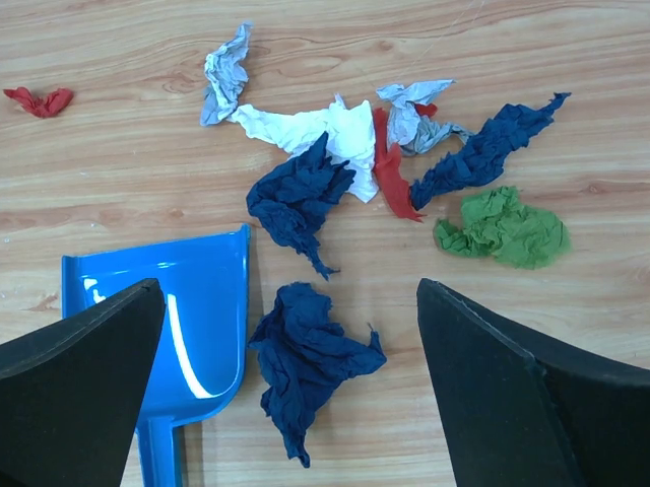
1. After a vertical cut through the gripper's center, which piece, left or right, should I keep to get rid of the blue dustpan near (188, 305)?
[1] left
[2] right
[2]
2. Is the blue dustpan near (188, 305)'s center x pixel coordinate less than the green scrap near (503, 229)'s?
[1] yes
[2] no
[1]
